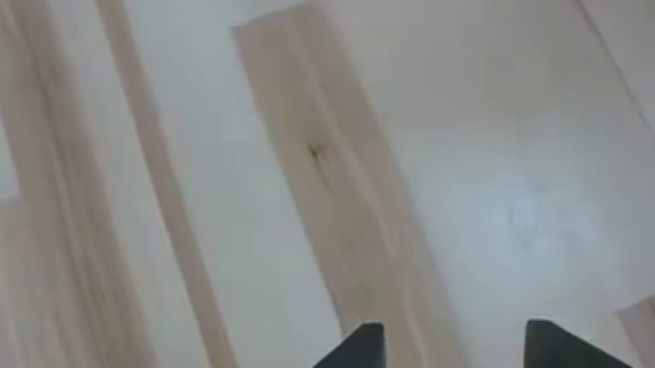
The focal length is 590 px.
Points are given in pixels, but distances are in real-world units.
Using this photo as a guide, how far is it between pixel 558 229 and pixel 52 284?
17.6 cm

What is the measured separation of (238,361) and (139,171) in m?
0.08

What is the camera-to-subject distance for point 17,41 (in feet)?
0.80

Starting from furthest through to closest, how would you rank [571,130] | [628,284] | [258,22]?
[258,22]
[571,130]
[628,284]

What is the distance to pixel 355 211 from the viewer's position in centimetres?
21.1

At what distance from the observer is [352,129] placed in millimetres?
221

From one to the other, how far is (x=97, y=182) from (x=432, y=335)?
12.9 cm

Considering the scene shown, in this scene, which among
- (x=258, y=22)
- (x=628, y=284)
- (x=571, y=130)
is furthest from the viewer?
(x=258, y=22)

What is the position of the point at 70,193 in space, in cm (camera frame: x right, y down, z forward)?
(-8.9, 0.4, 22.1)

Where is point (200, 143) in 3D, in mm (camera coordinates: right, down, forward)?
(-45, -14, 224)

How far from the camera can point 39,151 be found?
0.23 metres

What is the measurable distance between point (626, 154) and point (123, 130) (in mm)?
184

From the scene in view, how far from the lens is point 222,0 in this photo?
24.3 cm

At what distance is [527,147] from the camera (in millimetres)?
213

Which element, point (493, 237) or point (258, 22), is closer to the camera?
point (493, 237)

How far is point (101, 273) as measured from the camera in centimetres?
21.1

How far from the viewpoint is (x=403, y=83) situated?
22.6 centimetres

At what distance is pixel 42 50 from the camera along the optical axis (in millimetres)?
241

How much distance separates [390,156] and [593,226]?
7.7 cm

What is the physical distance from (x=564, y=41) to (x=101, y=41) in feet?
0.58

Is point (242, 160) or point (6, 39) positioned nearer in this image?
point (242, 160)

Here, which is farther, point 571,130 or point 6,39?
point 6,39

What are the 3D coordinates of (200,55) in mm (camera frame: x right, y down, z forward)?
(-46, -47, 236)
